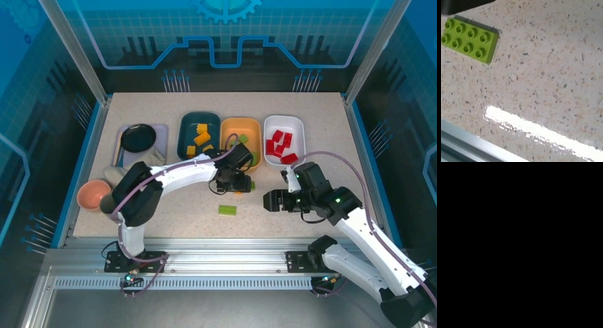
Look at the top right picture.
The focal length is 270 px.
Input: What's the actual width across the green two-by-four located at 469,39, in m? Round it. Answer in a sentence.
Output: To fit around the green two-by-four located at 469,39, the fingers should spread 0.03 meters.
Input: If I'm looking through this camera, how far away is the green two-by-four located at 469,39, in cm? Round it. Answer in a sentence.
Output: The distance between the lens and the green two-by-four located at 469,39 is 27 centimeters.
